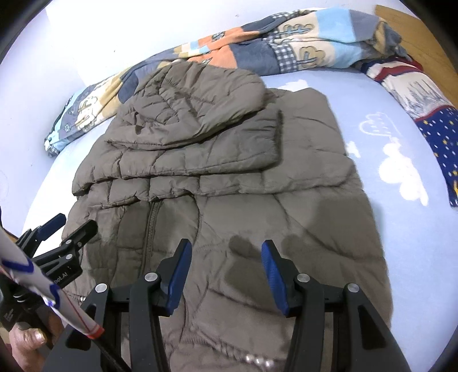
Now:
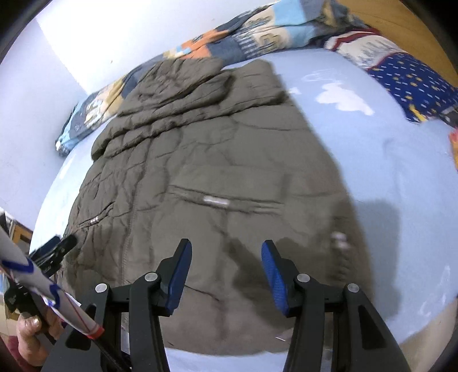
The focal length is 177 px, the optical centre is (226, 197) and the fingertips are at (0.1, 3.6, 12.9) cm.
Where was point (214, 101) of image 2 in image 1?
[257, 168]
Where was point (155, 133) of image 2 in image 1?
[156, 198]
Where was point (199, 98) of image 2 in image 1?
[234, 160]
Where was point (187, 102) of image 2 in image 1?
[211, 162]
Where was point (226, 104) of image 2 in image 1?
[276, 177]
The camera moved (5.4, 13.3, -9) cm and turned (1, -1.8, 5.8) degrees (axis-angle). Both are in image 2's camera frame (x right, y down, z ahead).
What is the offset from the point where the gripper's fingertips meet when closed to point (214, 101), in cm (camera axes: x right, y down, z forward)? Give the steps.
Same point in image 1: (257, 168)
Lens distortion: too large to triangulate
Estimated depth ≈ 26.5 cm
Right of the camera ≈ -1.9 cm
Down from the camera ≈ -16.1 cm
Offset = (right, down, depth) - fingertips = (-1.9, -16.1, 26.5) - (0.1, 3.6, 12.9) = (-2.0, -19.7, 13.6) cm
Would the fingertips close on that exact spot? no
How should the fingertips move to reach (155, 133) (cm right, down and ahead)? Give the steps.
Same point in image 1: (156, 198)
Lens distortion: too large to triangulate
Estimated depth ≈ 29.3 cm
Right of the camera ≈ -13.2 cm
Down from the camera ≈ -11.8 cm
Offset = (right, down, depth) - fingertips = (-13.2, -11.8, 29.3) - (0.1, 3.6, 12.9) = (-13.3, -15.4, 16.4) cm
Would the fingertips close on that exact spot? no
